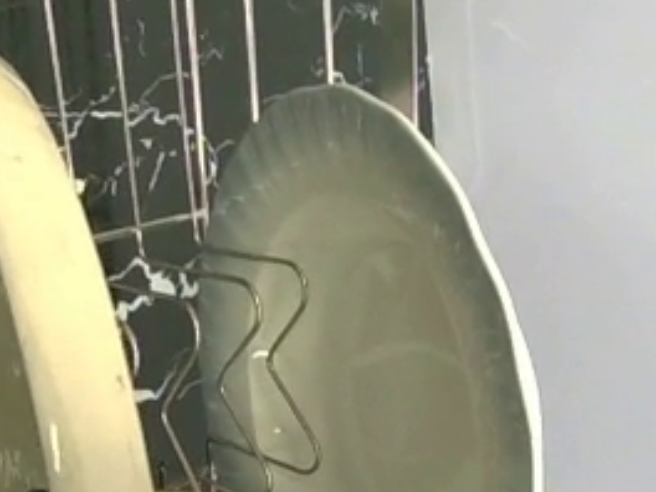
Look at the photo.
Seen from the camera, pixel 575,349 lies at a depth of 0.607m.
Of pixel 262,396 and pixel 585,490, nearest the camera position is pixel 262,396.
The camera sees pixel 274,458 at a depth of 0.373m.
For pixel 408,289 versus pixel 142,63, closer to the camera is pixel 408,289.
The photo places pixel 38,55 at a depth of 0.354m.
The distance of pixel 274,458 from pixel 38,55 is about 0.174m.
